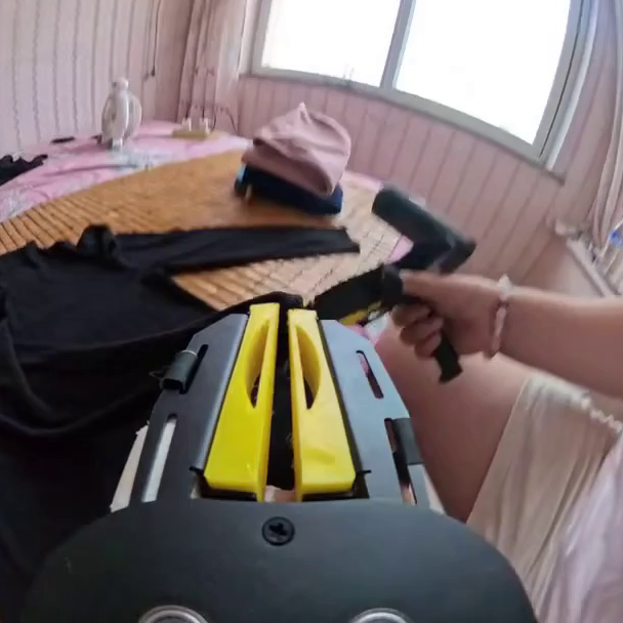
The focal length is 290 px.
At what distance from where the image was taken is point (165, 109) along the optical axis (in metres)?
1.818

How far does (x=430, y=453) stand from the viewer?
13.41 inches

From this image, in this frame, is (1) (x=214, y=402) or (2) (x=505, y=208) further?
(2) (x=505, y=208)

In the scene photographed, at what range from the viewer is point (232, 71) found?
1658 millimetres

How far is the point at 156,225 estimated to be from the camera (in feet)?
1.917

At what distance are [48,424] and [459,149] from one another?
6.613ft

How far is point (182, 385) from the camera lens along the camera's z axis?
79 mm

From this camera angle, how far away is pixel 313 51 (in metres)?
1.551

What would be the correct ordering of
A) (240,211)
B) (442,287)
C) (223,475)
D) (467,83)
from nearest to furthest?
(223,475), (442,287), (240,211), (467,83)

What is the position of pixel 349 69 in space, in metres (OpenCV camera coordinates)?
(0.293, -1.627, 1.537)

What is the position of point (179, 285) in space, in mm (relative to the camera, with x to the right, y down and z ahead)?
(-211, -42, 433)

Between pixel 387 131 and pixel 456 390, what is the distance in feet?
5.765

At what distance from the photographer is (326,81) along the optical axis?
157.7 cm

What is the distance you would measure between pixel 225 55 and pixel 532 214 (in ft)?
7.652

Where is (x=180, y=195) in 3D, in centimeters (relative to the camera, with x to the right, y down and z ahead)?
(-37.0, -33.3, 73.2)

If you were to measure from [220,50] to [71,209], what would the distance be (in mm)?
1841

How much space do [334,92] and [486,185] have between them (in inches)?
44.23

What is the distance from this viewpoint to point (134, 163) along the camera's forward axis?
2.934 ft

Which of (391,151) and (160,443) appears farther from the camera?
(391,151)

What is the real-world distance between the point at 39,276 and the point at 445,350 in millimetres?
635

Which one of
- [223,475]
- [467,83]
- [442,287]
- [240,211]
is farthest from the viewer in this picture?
[467,83]

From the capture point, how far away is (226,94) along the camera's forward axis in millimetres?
1769

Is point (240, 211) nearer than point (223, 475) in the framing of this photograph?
No
